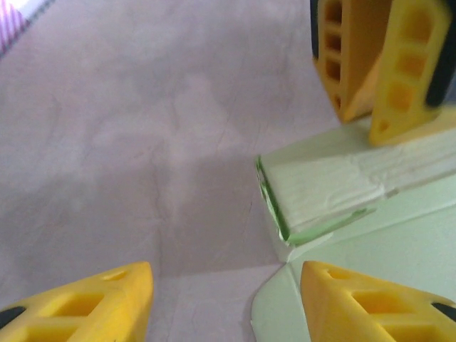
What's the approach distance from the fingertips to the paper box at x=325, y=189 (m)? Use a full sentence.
Depth-wise, along the approach, the paper box at x=325, y=189 lies in front of the fingers by 0.035 m.
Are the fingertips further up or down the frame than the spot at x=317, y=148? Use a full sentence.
The fingertips are further down in the frame.
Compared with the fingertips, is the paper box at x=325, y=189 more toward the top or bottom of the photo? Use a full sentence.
The paper box at x=325, y=189 is nearer the top of the photo than the fingertips.
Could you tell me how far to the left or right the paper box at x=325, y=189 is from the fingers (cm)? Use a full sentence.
Compared with the fingertips, the paper box at x=325, y=189 sits off to the side by 4.2 cm right.
